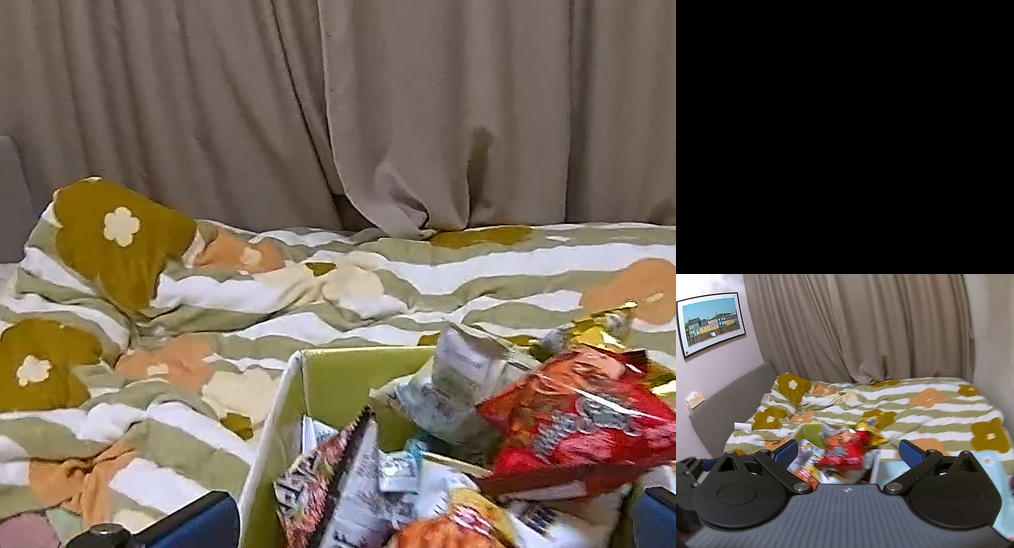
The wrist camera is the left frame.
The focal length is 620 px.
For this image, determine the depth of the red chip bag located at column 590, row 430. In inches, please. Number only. 10.7
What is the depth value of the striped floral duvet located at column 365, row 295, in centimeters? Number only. 116.5
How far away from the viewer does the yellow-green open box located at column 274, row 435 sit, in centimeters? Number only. 39.7
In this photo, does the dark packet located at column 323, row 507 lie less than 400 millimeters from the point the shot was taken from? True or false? True.
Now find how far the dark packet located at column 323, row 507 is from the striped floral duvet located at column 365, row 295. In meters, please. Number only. 0.862
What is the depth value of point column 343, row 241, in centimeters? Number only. 144.2
